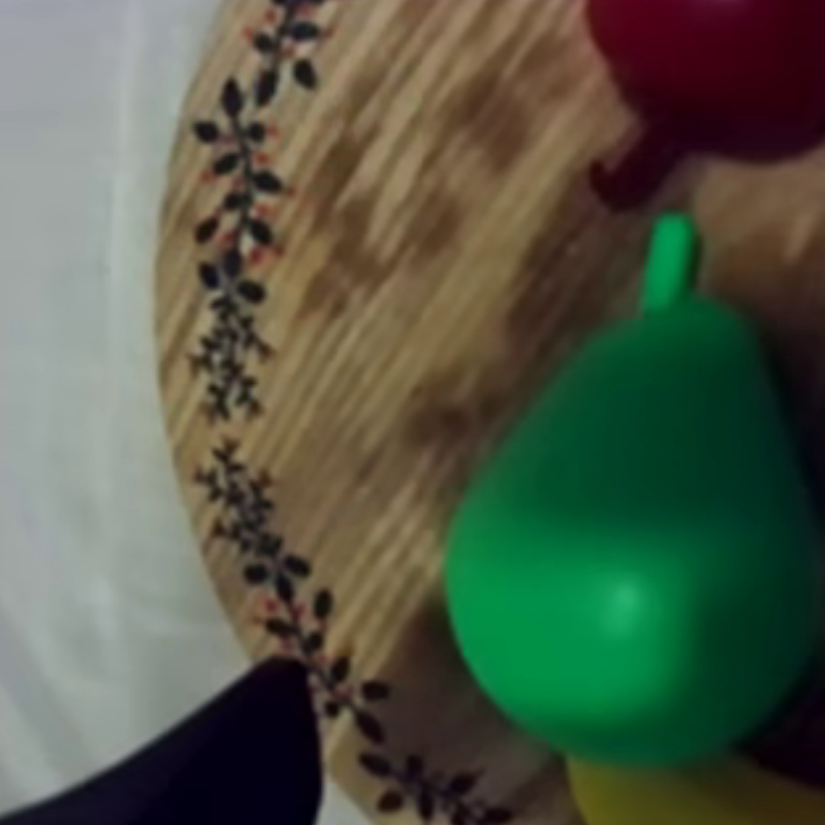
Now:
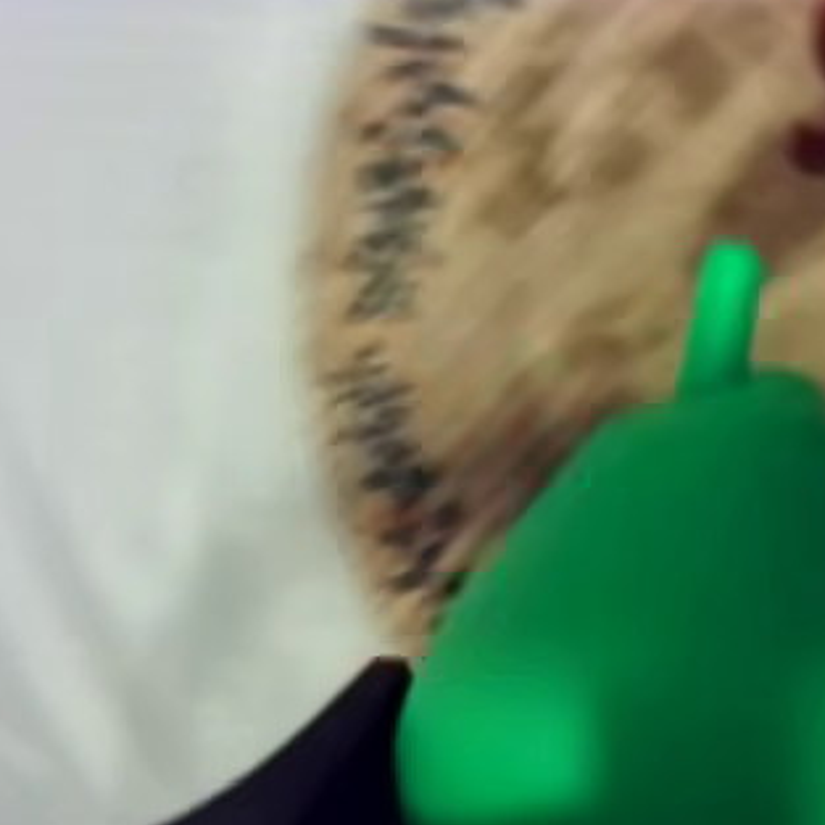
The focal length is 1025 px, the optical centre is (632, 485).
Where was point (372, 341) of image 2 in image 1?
[228, 438]
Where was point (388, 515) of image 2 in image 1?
[273, 603]
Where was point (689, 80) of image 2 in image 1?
[495, 130]
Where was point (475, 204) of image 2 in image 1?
[300, 291]
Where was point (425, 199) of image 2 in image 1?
[253, 292]
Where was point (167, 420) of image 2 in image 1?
[79, 524]
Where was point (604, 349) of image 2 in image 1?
[445, 421]
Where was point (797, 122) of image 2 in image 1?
[596, 157]
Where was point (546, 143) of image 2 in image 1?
[366, 218]
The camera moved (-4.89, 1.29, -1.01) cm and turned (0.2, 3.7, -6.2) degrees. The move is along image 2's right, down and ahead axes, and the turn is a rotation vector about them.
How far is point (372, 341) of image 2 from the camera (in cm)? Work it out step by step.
In image 1: (228, 438)
Lens distortion: too large to triangulate
Estimated depth ≈ 24.1 cm
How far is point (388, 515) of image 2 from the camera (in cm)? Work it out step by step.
In image 1: (273, 603)
Lens distortion: too large to triangulate
Estimated depth ≈ 24.8 cm
